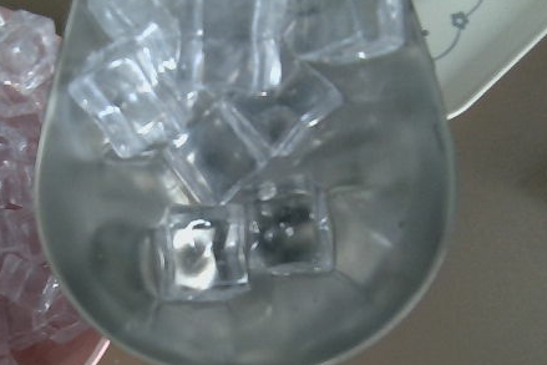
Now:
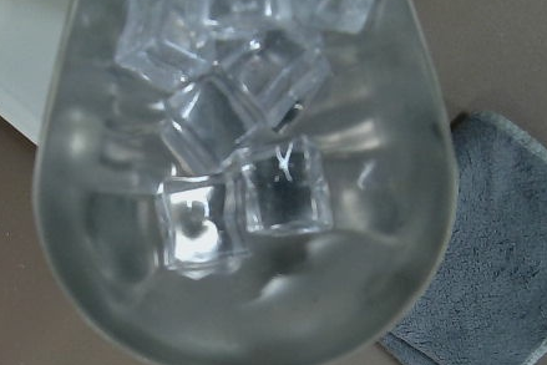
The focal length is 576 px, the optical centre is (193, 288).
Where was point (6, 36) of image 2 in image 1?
out of view
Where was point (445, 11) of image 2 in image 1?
out of view
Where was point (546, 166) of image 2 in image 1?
out of view
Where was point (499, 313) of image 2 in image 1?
out of view
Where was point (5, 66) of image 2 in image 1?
out of view
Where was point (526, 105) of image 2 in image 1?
out of view
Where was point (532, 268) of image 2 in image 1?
out of view
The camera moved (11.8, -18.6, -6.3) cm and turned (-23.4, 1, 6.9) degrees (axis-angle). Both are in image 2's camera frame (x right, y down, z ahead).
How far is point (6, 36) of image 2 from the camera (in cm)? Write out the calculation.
In image 1: out of view, so can't triangulate
Depth by eye ≈ 29.4 cm
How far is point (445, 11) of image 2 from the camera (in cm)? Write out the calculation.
In image 1: out of view, so can't triangulate
Depth by eye ≈ 28.9 cm
